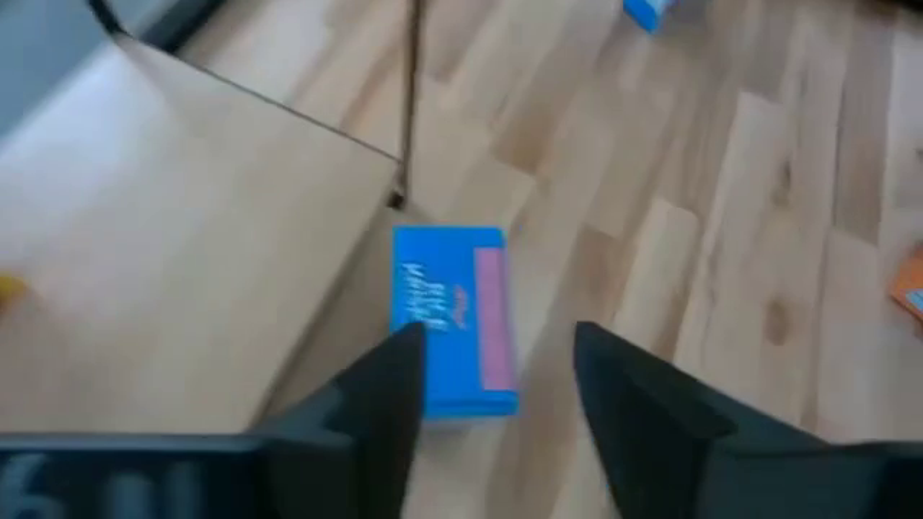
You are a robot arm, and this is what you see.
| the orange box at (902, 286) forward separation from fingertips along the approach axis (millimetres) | 221 |
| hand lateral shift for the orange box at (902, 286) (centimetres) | right 31.3 |
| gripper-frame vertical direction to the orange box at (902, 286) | down |
